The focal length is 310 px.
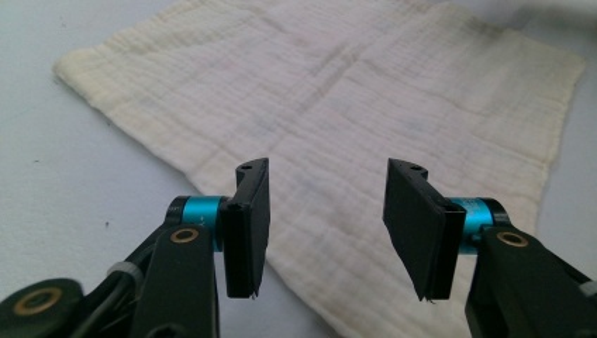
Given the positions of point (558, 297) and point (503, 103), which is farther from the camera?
point (503, 103)

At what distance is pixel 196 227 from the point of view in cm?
7.0

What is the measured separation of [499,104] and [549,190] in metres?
0.070

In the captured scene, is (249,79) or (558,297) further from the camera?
(249,79)

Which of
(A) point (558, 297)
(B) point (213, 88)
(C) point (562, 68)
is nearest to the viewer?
(A) point (558, 297)

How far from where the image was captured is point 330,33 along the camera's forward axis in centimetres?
25.2

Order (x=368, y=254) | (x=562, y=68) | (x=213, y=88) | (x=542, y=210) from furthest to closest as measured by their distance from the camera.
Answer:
(x=562, y=68) > (x=213, y=88) > (x=542, y=210) > (x=368, y=254)

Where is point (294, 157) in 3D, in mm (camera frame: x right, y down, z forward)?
(-2, -7, 171)

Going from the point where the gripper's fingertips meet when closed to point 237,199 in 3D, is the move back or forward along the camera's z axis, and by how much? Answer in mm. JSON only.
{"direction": "back", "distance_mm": 38}

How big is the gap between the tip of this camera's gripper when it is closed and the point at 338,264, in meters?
0.043

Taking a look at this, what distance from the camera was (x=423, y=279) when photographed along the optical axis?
7.6 cm

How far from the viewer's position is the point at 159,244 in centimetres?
6.4

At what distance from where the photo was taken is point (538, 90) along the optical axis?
0.225 metres

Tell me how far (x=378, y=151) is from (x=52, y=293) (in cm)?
15.7

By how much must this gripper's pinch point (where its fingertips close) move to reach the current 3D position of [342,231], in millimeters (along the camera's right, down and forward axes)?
(11, 22, 32)

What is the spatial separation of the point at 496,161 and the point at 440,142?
34 millimetres

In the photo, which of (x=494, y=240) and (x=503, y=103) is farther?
(x=503, y=103)

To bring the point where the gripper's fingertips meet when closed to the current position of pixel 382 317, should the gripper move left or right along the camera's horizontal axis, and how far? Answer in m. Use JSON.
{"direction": "right", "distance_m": 0.025}

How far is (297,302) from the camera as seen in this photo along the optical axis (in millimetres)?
126

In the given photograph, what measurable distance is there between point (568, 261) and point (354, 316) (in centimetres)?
11.0

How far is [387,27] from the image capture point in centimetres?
26.3

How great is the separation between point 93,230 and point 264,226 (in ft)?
0.319

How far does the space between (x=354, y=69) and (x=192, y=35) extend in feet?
0.419

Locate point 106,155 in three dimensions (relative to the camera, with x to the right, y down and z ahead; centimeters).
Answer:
(-10.3, -0.7, 16.2)

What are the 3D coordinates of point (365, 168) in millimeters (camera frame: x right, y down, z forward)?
(37, 0, 170)

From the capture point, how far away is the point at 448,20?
10.99 inches

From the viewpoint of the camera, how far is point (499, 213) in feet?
0.251
